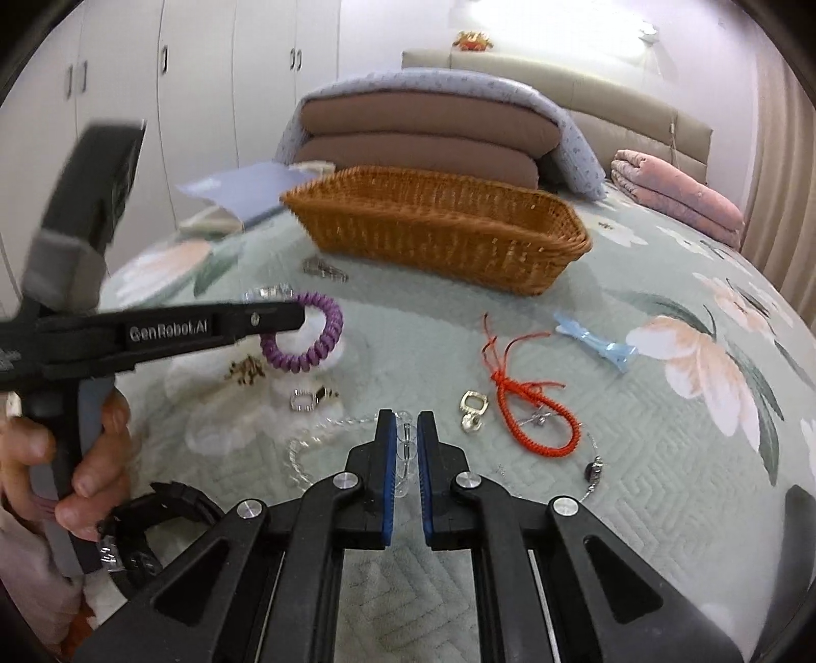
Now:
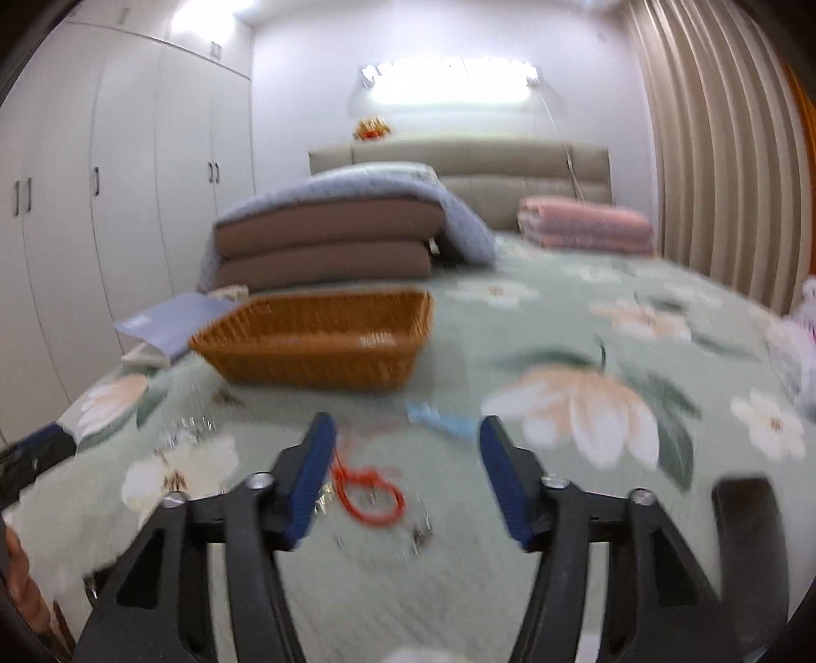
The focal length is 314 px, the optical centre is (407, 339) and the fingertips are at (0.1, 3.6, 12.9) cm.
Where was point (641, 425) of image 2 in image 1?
[747, 406]
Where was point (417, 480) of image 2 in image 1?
[583, 405]
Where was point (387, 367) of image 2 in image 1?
[541, 262]
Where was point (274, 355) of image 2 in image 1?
[406, 218]
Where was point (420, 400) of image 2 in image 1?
[565, 313]
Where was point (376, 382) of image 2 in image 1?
[518, 280]
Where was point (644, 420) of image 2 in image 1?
[749, 402]
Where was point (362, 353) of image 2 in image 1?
[524, 236]
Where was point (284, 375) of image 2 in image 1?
[403, 250]
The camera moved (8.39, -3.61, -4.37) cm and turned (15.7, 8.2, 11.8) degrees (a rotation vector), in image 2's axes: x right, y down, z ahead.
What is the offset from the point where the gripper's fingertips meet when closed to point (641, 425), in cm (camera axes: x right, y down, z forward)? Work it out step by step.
In image 1: (747, 406)
Lens distortion: too large to triangulate
Depth by eye ~ 22.0 cm
Right of the camera ~ 21.4 cm
Down from the camera ~ 7.9 cm
From the fingertips = (right, down, depth) - fingertips = (21.4, 7.9, 22.0) - (0.1, 3.6, 12.9) = (21.3, 4.3, 9.1) cm
Is that point where the fingertips would close? no
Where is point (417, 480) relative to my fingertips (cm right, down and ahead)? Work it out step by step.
In image 1: (583, 405)
Lens distortion: too large to triangulate
Depth by eye ~ 20.8 cm
Right of the camera ~ 0.8 cm
Down from the camera ~ 10.0 cm
From the fingertips = (right, down, depth) - fingertips = (0.8, 10.0, 20.8) - (0.1, 3.6, 12.9) = (0.7, 6.4, 7.9) cm
Is that point where the fingertips would close? no
